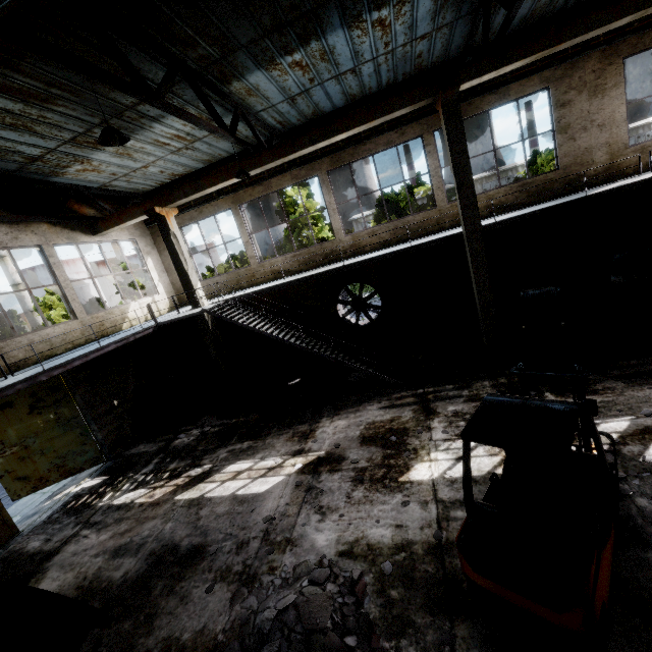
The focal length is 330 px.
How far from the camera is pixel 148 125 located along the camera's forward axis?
949 cm

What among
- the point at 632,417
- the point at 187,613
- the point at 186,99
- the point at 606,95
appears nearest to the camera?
the point at 187,613

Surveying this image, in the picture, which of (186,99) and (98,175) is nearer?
(186,99)

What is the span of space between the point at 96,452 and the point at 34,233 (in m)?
7.61

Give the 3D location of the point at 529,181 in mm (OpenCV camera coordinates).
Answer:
(7194, -5102, 11539)

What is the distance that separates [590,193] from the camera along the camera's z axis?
31.5 ft

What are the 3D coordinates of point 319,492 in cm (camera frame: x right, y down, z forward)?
(-14, 357, 699)

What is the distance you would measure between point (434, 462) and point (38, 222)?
1397 cm

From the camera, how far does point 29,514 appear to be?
33.6 ft

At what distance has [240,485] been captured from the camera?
8016 millimetres

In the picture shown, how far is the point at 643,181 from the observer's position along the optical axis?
8969 millimetres

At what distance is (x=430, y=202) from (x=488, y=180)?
1193 inches

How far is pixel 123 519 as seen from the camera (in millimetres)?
8125

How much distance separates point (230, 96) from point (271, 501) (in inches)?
421

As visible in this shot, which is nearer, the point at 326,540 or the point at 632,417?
the point at 326,540

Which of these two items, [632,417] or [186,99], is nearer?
[632,417]

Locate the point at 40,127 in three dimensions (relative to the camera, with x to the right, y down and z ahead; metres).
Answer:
(-7.12, -4.93, 8.12)

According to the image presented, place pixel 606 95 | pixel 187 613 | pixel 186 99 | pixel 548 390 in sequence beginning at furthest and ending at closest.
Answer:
pixel 606 95
pixel 186 99
pixel 548 390
pixel 187 613

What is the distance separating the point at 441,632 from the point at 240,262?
75.1 metres

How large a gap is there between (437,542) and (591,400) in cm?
312

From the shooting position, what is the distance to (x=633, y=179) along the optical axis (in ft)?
31.4

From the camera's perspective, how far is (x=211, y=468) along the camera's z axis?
30.0ft

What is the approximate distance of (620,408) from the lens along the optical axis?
6734 mm
